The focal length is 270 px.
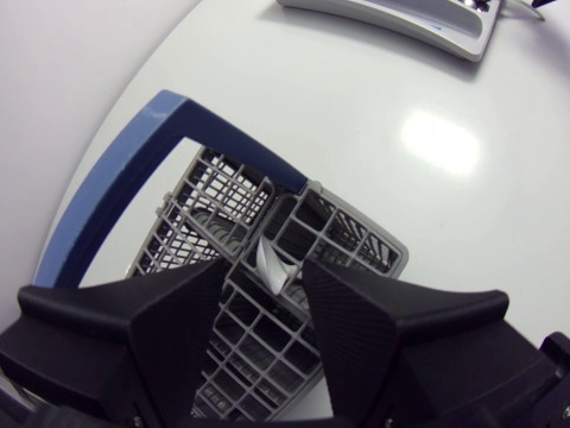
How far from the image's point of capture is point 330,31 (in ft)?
1.029

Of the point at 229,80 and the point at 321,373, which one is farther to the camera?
the point at 229,80

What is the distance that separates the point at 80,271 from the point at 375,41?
37.3 centimetres

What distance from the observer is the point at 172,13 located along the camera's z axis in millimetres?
486

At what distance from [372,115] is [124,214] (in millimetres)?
388

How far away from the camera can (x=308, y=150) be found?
0.283 metres

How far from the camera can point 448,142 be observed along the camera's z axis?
22.5 centimetres

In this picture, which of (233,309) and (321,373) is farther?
(233,309)

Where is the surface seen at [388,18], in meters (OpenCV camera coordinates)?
(0.131, -0.228, 0.242)

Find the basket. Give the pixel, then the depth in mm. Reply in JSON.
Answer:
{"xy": [202, 195], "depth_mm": 163}

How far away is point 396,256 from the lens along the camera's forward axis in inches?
4.65

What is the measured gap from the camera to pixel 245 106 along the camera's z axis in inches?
13.16

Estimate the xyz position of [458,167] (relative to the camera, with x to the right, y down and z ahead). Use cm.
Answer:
(16.8, -4.1, 21.7)

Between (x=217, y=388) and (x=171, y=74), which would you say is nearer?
(x=217, y=388)

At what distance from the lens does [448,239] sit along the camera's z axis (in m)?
0.208

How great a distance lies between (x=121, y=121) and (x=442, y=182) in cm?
56.9

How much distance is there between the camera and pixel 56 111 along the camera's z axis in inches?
16.07
